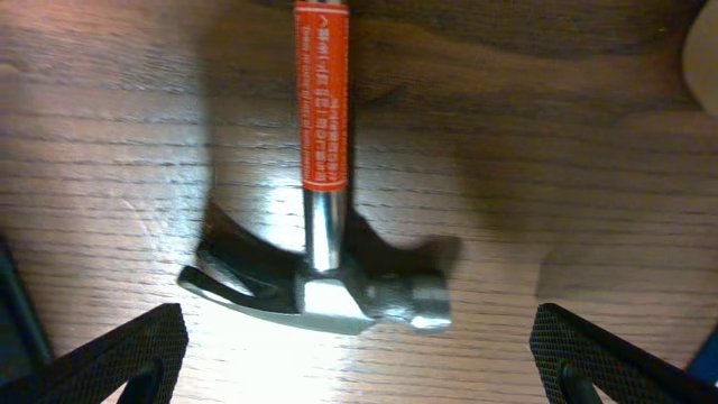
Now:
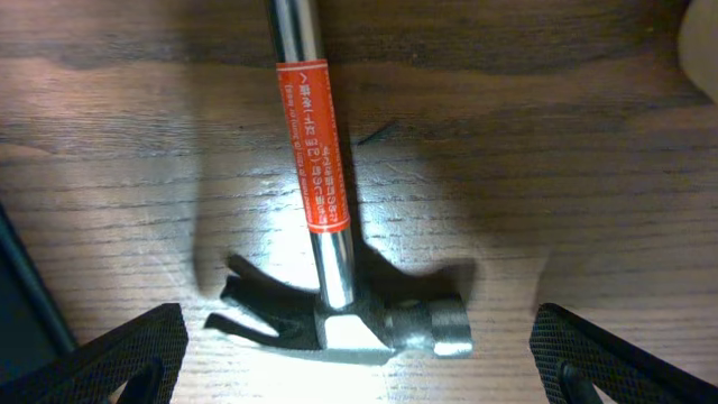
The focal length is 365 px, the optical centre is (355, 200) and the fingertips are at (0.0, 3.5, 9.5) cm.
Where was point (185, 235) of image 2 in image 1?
[166, 181]
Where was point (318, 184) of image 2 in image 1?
[321, 138]
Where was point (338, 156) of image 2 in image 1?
[345, 112]
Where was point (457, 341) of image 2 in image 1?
[436, 316]
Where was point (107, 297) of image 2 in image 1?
[67, 241]
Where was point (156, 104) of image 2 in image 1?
[152, 33]
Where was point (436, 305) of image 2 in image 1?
[419, 280]
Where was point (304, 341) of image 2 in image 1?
[279, 304]
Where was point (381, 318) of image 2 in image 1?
[363, 286]
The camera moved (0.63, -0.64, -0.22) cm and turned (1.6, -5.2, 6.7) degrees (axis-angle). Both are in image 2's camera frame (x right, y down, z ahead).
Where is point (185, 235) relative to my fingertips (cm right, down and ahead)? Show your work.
Match in image 1: (166, 181)
Lens distortion: small
Without the rotation = (166, 181) rotated by (-1.6, 5.2, -6.7) degrees = (206, 211)
Parallax in y = 211 - 235 = -24 px
Pixels from centre = 211 - 200 = 11 px
Depth = (focal length · move down - pixels from centre · move ahead) / parallax = (365 · (-0.64) - 11 · (-0.22)) / (-24) = (-233.6 - (-2.42)) / (-24) = -231.18 / (-24) = 9.6 cm
Right of the camera = (x - centre x) · depth / focal length = (185 - 355) · 9.6 / 365 = -4.5 cm
Down from the camera = (y - centre y) · depth / focal length = (235 - 200) · 9.6 / 365 = 0.9 cm
From the fingertips = (right, down, depth) - fingertips = (-4.5, 0.9, 9.6) - (0.0, 3.5, 9.5) = (-4.5, -2.6, 0.1) cm
Between the fingers? no
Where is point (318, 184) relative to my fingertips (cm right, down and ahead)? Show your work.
Match in image 1: (321, 138)
Lens distortion: small
Without the rotation = (321, 138) rotated by (-1.6, 5.2, -6.7) degrees = (348, 151)
Parallax in y = 151 - 184 = -33 px
Pixels from centre = 151 - 200 = -49 px
Depth = (focal length · move down - pixels from centre · move ahead) / parallax = (365 · (-0.64) - (-49) · (-0.22)) / (-33) = (-233.6 - 10.78) / (-33) = -244.38 / (-33) = 7.4 cm
Right of the camera = (x - centre x) · depth / focal length = (318 - 355) · 7.4 / 365 = -0.8 cm
Down from the camera = (y - centre y) · depth / focal length = (184 - 200) · 7.4 / 365 = -0.3 cm
From the fingertips = (right, down, depth) - fingertips = (-0.8, -0.3, 7.4) - (0.0, 3.5, 9.5) = (-0.8, -3.8, -2.1) cm
Between the fingers? no
